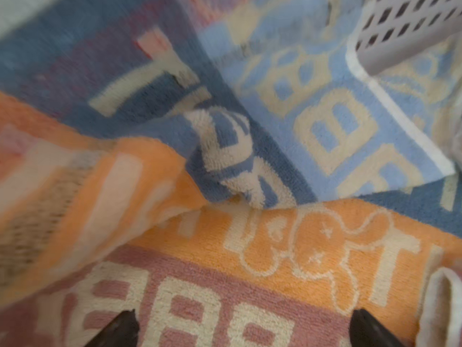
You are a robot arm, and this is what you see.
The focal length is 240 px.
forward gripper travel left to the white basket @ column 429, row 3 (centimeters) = 7.6
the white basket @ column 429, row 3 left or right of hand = right
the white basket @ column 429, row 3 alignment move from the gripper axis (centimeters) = 9.1 to the right, then 10.9 up
